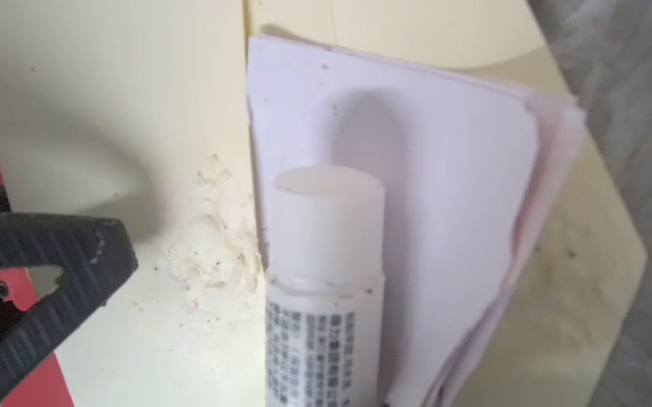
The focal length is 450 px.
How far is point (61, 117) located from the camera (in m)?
0.14

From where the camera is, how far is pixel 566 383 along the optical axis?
85 mm

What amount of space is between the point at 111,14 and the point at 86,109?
26 mm

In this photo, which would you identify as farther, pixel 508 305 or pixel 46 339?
pixel 46 339

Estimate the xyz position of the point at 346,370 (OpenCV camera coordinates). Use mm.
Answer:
(5, 30, 88)

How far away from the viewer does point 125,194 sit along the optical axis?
5.36 inches

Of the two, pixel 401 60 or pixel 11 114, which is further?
pixel 11 114

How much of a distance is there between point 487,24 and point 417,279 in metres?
0.05

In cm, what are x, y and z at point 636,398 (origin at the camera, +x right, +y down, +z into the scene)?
(5.8, 3.4, 7.8)

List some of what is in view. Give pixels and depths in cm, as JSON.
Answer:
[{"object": "letter", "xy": [442, 178], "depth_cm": 8.4}]

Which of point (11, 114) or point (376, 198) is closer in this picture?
point (376, 198)

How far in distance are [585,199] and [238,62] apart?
0.08 m

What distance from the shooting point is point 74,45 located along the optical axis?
134 mm

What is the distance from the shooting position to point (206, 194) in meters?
0.12

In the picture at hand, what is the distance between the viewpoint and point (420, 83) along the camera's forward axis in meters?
0.08

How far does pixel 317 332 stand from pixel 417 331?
21 millimetres

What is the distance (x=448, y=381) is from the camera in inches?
3.58

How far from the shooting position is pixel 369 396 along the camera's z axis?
3.59 inches
